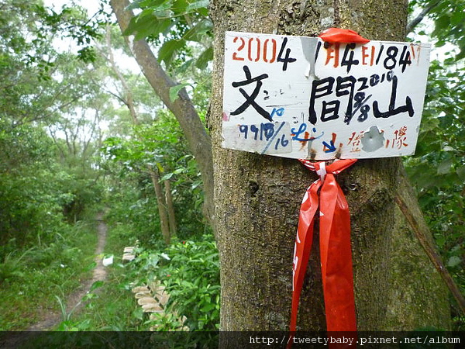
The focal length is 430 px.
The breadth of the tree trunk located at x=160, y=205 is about 3.9 inches.
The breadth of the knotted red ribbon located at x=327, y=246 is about 3.2 inches.
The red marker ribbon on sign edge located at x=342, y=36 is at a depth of 25.8 inches.
